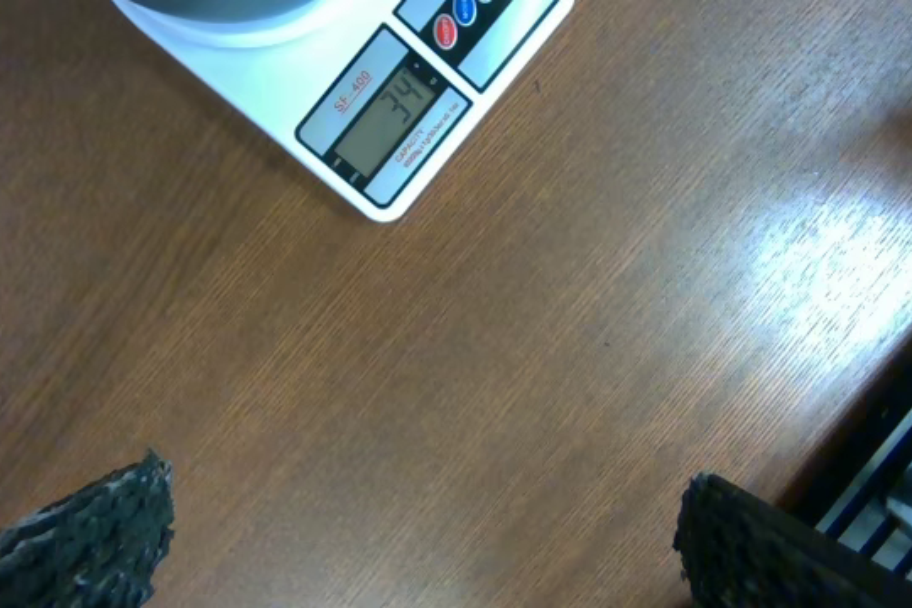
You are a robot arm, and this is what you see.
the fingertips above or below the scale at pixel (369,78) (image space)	Below
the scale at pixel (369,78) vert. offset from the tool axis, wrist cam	Up: 2.2 inches
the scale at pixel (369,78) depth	10.1 inches
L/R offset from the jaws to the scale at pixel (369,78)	Left: 1.2 inches
